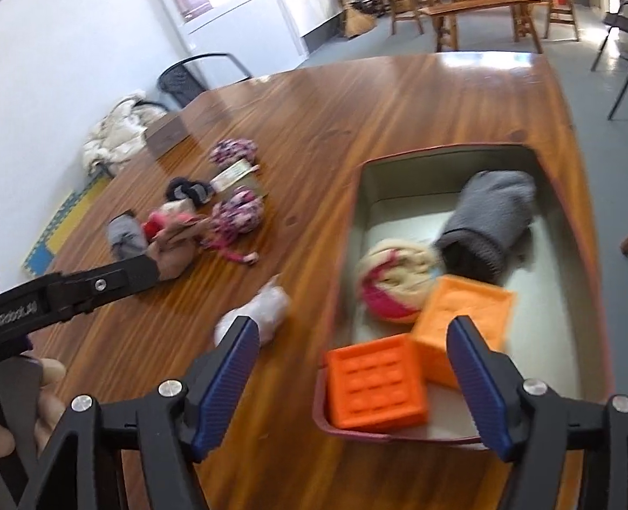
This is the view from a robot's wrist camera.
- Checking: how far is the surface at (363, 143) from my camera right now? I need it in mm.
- 427 mm
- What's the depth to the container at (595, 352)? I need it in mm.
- 141 mm
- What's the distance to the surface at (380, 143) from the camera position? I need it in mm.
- 414 mm
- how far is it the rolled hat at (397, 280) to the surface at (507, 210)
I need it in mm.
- 103 mm
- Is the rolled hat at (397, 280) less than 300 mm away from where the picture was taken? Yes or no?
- Yes
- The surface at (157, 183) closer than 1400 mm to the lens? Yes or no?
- Yes
